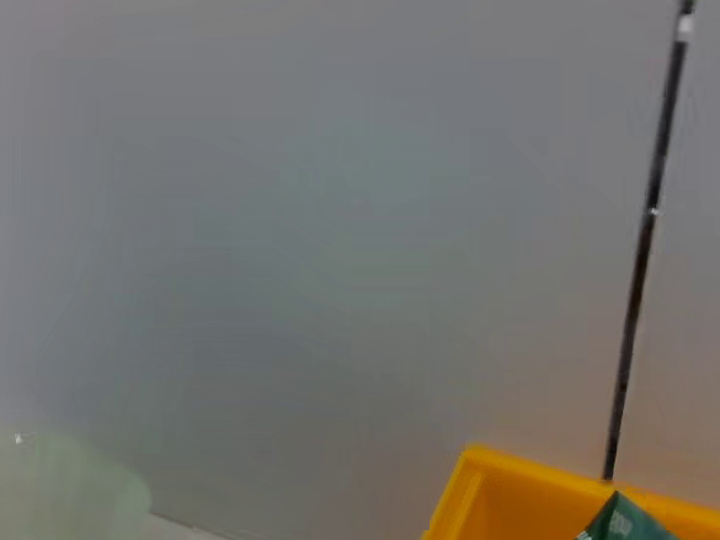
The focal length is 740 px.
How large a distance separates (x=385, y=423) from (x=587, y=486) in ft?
0.273

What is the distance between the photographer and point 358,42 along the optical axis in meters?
0.232

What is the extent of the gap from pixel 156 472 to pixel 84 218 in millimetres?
158

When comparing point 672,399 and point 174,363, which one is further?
point 174,363

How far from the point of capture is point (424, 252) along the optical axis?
0.859 feet

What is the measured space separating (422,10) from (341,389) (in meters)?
0.161

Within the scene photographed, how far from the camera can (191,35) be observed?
0.256 meters

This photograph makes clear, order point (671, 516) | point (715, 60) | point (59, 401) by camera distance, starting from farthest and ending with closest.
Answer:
point (59, 401) → point (671, 516) → point (715, 60)

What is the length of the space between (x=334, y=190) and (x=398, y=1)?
69mm

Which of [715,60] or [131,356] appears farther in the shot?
[131,356]

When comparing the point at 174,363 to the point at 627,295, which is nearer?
the point at 627,295

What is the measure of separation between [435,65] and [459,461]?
0.155m

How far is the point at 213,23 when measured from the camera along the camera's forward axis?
0.820 ft

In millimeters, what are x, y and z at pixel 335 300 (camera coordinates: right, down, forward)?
(-10, 12, 291)

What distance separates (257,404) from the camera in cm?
34.3

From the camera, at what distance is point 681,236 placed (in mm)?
222

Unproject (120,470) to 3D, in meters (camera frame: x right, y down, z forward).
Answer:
(-0.124, 0.103, 0.386)

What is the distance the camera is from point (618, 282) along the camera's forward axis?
238 mm

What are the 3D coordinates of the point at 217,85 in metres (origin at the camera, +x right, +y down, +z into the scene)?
(-0.050, -0.065, 0.262)

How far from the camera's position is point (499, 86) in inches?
8.70

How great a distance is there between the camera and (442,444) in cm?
30.8

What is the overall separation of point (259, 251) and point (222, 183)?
0.099 ft

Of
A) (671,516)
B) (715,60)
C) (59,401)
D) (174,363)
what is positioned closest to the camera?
(715,60)
